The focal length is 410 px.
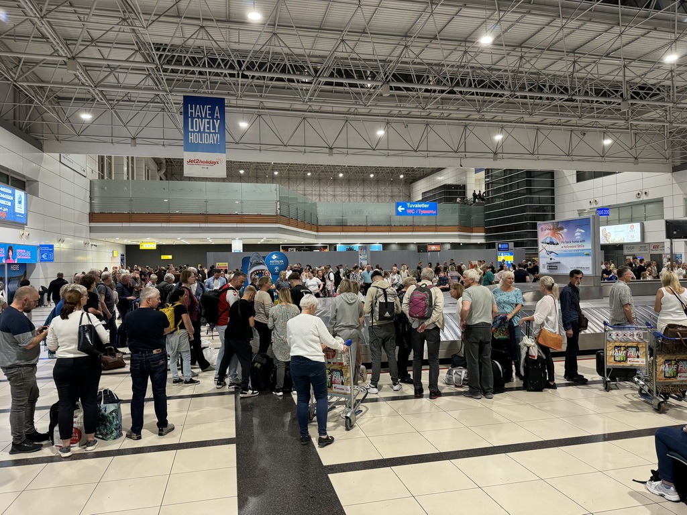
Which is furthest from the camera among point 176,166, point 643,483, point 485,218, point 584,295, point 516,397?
point 176,166

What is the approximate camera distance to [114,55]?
12.9 metres

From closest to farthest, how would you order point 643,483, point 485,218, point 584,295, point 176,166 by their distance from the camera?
point 643,483 → point 584,295 → point 485,218 → point 176,166

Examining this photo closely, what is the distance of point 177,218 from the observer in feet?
73.4

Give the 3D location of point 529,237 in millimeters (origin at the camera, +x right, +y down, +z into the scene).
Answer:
(13635, -1449, 30141)

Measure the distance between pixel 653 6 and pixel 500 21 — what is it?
15.0 feet

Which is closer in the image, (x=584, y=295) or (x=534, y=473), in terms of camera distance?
(x=534, y=473)

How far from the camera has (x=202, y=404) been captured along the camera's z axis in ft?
18.5

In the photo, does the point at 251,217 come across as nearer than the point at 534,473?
No

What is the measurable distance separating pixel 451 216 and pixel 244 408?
94.5ft

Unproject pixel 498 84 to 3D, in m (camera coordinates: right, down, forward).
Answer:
(5.83, -6.51, 15.51)

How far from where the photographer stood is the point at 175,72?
1473 centimetres

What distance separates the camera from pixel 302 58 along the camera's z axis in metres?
13.4

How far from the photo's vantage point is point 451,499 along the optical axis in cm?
323

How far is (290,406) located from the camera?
5453 millimetres

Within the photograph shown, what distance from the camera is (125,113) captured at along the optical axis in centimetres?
1542

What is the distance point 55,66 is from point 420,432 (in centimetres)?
1481

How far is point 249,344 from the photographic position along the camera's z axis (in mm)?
5879

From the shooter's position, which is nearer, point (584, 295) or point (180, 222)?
point (584, 295)

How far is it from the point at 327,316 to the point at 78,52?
8421 millimetres

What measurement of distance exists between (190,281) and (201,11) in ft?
26.4

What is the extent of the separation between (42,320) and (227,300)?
8820mm

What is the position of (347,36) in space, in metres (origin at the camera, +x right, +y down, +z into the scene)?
(0.13, -6.46, 12.03)
